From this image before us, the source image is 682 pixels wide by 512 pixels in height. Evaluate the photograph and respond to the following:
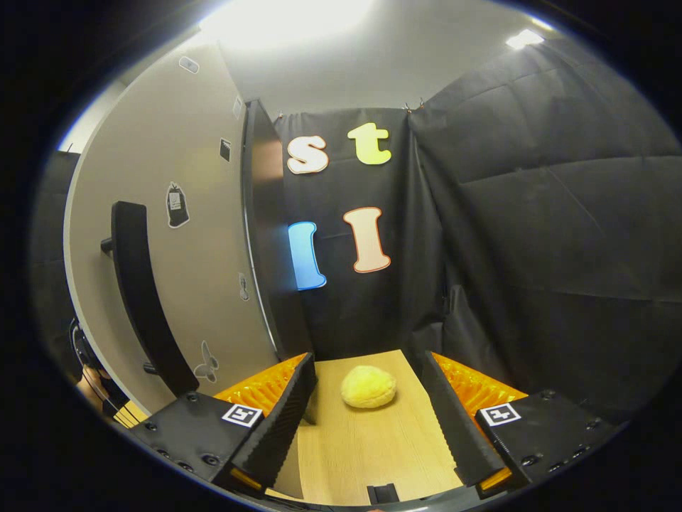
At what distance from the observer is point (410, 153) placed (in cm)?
99.4

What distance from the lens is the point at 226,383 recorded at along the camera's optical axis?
0.20 meters

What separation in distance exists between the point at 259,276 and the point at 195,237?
17.6 centimetres

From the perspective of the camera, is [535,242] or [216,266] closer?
[216,266]

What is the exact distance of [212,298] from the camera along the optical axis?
237 millimetres

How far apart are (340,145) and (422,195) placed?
0.48 metres

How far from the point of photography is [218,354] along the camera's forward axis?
8.25 inches

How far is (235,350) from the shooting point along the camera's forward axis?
0.25 m

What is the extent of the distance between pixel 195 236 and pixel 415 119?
1.20 m

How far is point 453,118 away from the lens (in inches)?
26.96

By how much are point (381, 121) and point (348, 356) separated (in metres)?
1.34

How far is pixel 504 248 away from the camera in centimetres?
57.0

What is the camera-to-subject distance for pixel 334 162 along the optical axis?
976 mm

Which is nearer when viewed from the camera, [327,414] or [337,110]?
[327,414]

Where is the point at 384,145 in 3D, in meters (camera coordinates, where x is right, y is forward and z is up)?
(0.200, 0.998, 0.627)

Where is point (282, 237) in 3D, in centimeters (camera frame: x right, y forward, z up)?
(-15.7, 59.3, 5.5)

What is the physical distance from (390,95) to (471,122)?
2.371ft

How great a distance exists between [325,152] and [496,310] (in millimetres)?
1037

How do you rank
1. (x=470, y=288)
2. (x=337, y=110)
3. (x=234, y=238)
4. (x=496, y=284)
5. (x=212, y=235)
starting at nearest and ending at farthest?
(x=212, y=235), (x=234, y=238), (x=496, y=284), (x=470, y=288), (x=337, y=110)

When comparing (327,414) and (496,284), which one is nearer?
(327,414)

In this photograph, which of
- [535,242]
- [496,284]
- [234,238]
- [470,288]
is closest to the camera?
[234,238]

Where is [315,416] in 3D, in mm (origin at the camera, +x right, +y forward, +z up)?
(-88, 480, -497)

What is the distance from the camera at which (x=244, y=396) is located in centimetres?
8.6
